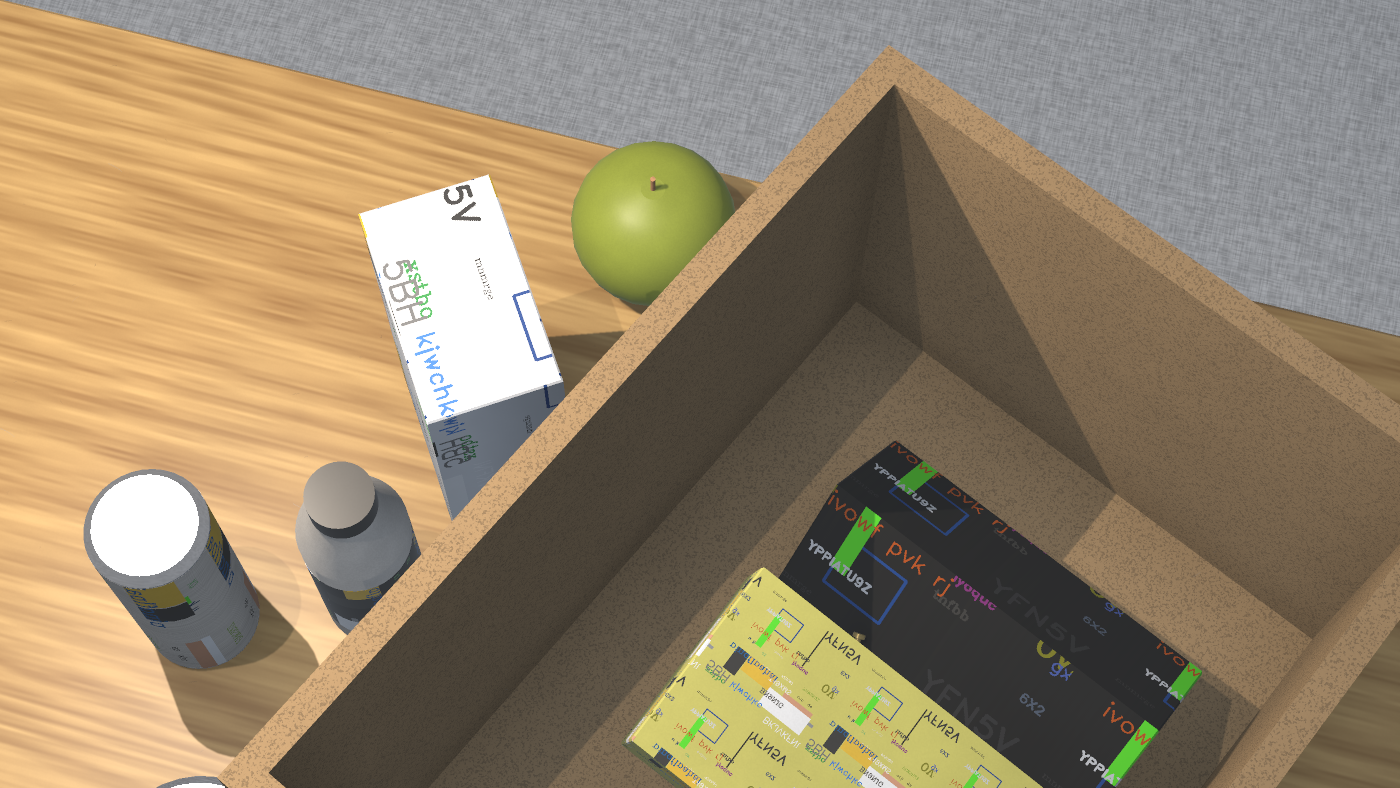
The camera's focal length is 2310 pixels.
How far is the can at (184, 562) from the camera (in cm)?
96.6
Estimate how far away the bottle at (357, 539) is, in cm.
98.1
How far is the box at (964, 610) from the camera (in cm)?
99.7
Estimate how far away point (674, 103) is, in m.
2.005
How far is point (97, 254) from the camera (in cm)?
116.4
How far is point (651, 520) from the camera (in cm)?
109.0
